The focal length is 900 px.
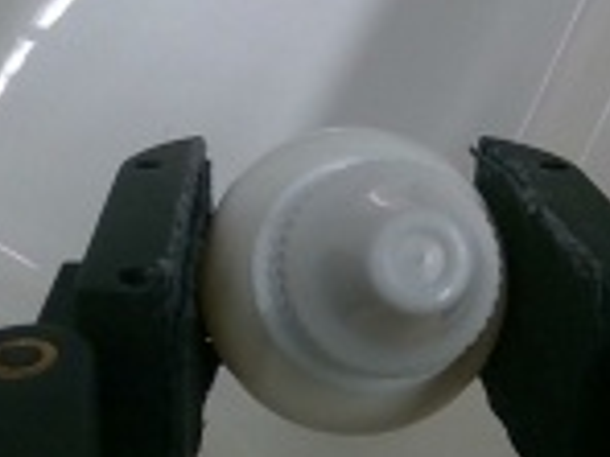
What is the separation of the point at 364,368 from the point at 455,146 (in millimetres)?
127

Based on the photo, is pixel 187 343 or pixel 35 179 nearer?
pixel 187 343

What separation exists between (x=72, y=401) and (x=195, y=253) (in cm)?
2.9

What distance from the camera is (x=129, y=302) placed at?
75 mm

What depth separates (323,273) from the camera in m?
0.083

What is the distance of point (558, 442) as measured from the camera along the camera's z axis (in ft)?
0.267

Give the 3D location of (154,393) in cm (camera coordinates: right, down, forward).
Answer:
(-1.3, 1.4, 7.7)

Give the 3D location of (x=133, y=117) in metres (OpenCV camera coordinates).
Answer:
(-0.039, -0.026, 0.202)

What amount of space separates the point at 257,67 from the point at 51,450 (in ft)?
0.499

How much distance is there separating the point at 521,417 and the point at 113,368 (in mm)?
40

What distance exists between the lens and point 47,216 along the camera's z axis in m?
0.201

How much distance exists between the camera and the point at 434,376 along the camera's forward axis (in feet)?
0.290

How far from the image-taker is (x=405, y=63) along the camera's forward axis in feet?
0.671

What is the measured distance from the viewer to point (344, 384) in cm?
8.7

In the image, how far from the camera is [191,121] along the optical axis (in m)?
0.202

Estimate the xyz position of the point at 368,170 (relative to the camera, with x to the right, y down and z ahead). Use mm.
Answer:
(6, -6, 84)

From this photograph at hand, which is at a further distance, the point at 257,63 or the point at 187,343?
the point at 257,63

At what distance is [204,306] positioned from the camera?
0.299ft

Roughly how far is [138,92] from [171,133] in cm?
1.2

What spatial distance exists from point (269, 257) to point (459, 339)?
0.76 inches
